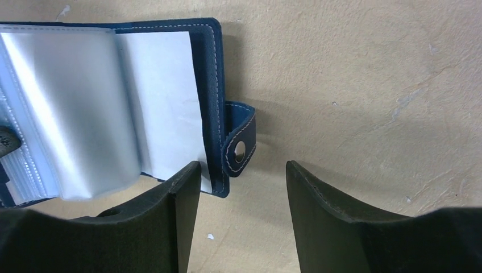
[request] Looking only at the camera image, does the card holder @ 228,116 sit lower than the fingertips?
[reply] No.
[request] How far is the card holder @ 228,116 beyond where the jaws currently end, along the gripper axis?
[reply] 1.7 centimetres.
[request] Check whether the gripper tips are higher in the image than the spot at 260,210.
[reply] Yes.
